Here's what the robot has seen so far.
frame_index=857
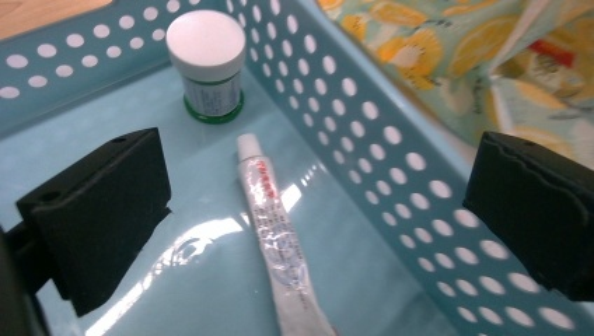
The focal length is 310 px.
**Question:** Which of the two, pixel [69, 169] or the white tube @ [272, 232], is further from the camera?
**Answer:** The white tube @ [272, 232]

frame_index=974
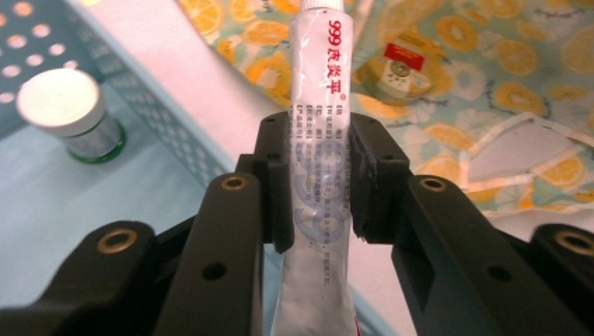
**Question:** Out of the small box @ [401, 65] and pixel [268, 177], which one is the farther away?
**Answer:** The small box @ [401, 65]

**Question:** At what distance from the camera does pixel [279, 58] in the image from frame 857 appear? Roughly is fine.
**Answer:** 18 cm

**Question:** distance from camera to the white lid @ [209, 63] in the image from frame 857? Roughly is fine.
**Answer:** 15 cm

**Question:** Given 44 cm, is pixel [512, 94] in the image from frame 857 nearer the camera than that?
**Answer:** Yep

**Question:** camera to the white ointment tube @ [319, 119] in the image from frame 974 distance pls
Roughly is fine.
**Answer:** 9 cm

